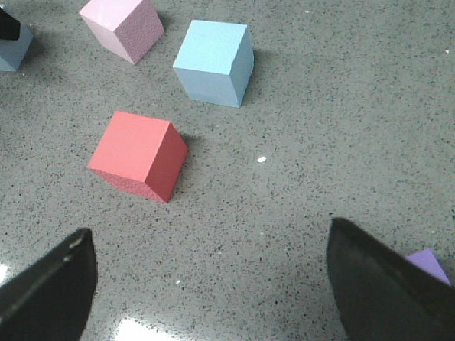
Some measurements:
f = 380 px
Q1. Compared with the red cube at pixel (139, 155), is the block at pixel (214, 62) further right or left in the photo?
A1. Right.

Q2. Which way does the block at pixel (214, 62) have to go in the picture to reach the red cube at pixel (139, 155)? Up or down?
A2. Down.

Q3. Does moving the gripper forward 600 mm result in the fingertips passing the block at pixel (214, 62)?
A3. Yes.

